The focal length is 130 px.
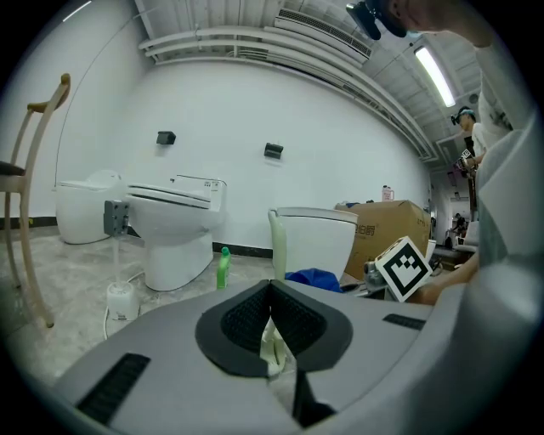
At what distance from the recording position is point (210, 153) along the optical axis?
110.9 cm

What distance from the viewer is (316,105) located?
1297 mm

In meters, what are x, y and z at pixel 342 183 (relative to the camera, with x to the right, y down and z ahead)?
(0.855, -0.426, 1.382)

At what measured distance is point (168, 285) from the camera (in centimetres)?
44.9

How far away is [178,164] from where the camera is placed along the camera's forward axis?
1.052 meters

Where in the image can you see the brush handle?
(278, 247)

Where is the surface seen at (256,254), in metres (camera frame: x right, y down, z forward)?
(-0.136, 0.350, 1.225)

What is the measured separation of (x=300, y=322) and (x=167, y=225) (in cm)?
51.3

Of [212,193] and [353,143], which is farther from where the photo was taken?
[353,143]

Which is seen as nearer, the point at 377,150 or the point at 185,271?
the point at 185,271

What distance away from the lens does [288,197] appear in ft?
4.165

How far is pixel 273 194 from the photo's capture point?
124.0 centimetres

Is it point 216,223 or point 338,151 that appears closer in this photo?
point 216,223

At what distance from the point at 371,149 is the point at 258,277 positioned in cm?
220.9

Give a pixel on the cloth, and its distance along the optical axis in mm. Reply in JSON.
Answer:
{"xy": [314, 278], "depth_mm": 188}

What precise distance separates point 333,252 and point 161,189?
732 millimetres

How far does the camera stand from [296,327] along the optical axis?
0.067 m

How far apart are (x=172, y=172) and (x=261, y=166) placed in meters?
0.895

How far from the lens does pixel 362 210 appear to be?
975 millimetres
